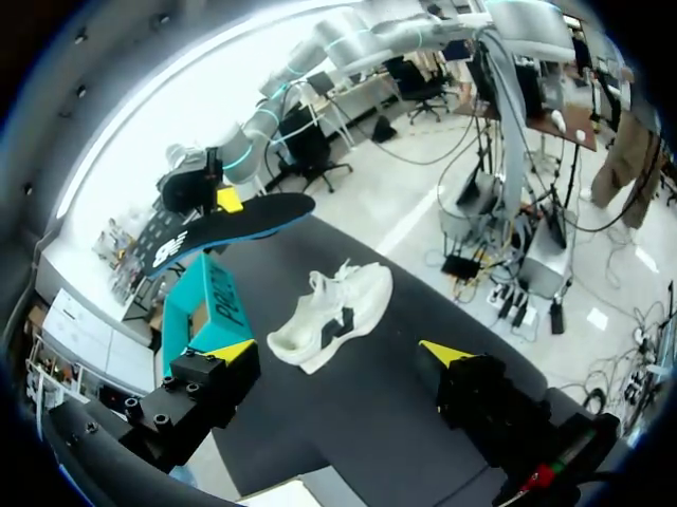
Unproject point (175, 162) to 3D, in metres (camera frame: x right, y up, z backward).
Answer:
(-0.320, 0.189, -0.318)

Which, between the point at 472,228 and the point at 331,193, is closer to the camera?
the point at 472,228

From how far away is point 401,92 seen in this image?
250.3 cm

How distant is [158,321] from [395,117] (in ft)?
15.79

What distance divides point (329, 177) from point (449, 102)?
2.43m

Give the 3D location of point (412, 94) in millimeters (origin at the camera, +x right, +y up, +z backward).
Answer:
(1027, 2326, -2399)

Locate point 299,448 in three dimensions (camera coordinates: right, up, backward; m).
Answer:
(-0.081, -0.390, -0.331)

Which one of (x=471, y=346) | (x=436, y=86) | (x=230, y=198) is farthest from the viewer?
(x=436, y=86)

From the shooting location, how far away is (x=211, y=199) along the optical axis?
0.30 m

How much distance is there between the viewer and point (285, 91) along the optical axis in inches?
22.37

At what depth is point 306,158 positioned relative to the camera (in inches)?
83.68

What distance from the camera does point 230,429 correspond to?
413mm

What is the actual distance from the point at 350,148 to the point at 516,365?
320.3cm

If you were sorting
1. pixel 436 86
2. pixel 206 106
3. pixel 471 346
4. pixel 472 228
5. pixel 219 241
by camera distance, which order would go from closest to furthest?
pixel 219 241 → pixel 471 346 → pixel 472 228 → pixel 206 106 → pixel 436 86

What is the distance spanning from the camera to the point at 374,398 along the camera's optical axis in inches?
13.72

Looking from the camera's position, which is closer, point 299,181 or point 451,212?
point 451,212

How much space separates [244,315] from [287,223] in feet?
1.62

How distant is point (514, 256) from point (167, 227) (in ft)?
11.04

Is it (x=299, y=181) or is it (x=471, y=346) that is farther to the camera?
(x=299, y=181)

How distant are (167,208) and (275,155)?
324.4cm

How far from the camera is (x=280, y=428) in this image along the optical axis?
1.233 ft

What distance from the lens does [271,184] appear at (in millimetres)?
3255

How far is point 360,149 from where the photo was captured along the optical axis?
276.5cm
